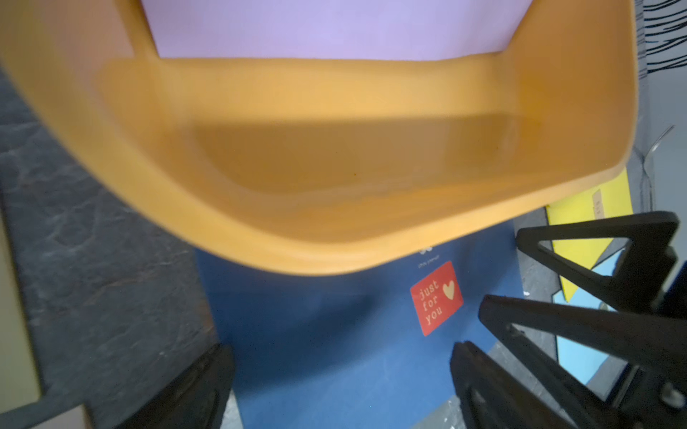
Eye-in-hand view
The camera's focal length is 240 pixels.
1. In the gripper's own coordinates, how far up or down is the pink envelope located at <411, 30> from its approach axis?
up by 11.0 centimeters
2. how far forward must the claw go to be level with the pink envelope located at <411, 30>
7.5 centimeters
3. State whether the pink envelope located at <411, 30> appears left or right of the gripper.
right
